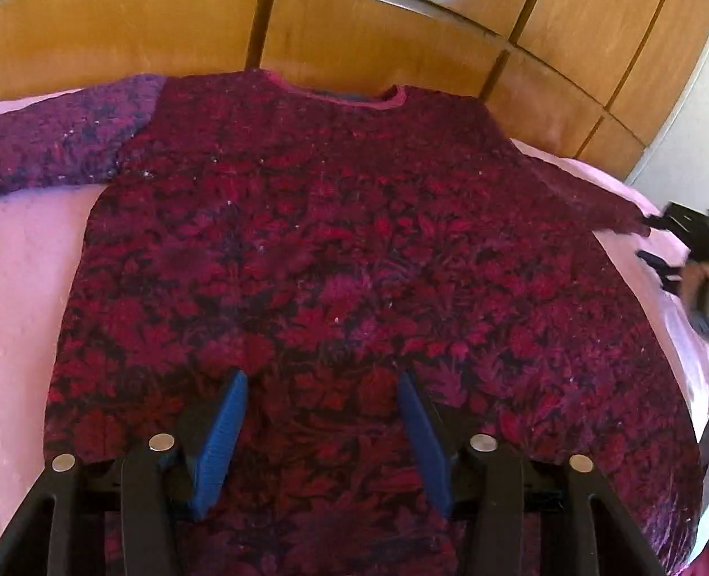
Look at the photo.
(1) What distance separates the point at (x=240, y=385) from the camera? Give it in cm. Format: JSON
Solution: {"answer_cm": 10.7}
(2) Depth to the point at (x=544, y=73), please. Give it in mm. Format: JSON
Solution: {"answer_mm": 477}
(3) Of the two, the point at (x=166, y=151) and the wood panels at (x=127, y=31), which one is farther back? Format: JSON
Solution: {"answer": "wood panels at (x=127, y=31)"}
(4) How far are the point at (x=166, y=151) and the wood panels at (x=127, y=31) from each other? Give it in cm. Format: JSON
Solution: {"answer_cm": 27.7}
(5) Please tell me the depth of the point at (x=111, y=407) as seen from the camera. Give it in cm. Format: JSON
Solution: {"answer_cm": 9.4}
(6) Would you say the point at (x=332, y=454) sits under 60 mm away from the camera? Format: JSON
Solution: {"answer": false}
